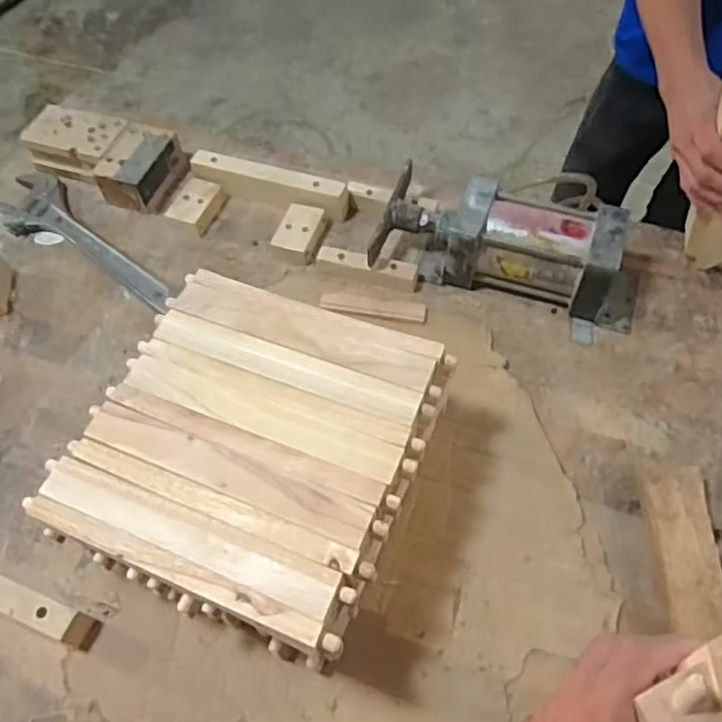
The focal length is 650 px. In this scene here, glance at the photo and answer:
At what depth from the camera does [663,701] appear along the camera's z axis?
13.26 inches

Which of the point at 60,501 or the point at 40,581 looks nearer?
the point at 60,501

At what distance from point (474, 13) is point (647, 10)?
6.337 ft

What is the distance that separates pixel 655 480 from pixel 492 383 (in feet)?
0.59

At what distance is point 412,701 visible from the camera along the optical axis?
1.849 ft

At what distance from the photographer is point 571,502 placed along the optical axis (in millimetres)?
644

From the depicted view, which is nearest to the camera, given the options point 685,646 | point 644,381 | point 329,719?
point 685,646

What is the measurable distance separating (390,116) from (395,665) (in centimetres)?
193.6

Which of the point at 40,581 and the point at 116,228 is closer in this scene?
the point at 40,581

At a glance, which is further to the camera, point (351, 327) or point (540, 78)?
point (540, 78)

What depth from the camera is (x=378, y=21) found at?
7.989 feet

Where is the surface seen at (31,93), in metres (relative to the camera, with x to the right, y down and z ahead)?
(-1.198, -0.975, 2.306)

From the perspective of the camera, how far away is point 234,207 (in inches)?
35.01

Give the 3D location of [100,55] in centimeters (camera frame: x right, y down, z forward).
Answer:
(-99.4, -116.9, 242.3)

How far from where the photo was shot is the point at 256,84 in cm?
229.0

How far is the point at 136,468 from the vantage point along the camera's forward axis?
20.52 inches

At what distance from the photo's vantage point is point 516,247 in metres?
0.72

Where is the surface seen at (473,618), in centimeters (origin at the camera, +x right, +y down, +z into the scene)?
(10.1, 23.1, 59.7)

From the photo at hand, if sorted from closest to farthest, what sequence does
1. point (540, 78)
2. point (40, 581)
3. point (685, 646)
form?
point (685, 646) → point (40, 581) → point (540, 78)

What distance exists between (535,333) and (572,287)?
0.07 meters

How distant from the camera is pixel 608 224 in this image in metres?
0.71

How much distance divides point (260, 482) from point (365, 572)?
10.6 cm

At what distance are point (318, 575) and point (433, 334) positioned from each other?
36.0cm
